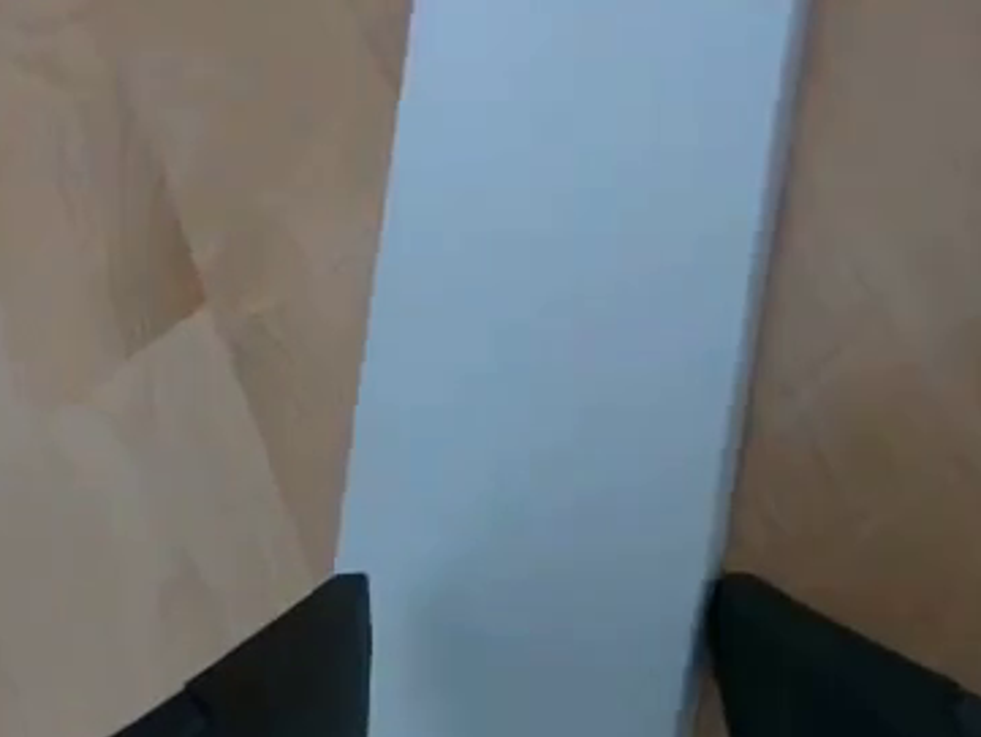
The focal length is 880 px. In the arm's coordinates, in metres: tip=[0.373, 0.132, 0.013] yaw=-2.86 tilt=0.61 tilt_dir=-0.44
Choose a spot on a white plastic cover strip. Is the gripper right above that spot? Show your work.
White plastic cover strip: pixel (591, 142)
Going straight down, the gripper lands at: (544, 612)
Error right in the image ~ 0.007 m
Error up in the image ~ 0.058 m
Image right, in the arm's axes = (cos(yaw), sin(yaw)) = (cos(-2.86), sin(-2.86)) = (-0.961, -0.278)
Image up, in the arm's axes = (-sin(yaw), cos(yaw)) = (0.278, -0.961)
Move = error right * image right + error up * image up = 0.007 * (-0.961, -0.278) + 0.058 * (0.278, -0.961) = (0.009, -0.058) m
New position = tip + move = (0.373, 0.132) + (0.009, -0.058) = (0.382, 0.074) m
Length of the move = sqrt(0.009**2 + (-0.058)**2) = 0.059 m
Lined up (within 0.02 m)? 0.059 >= 0.02, so no
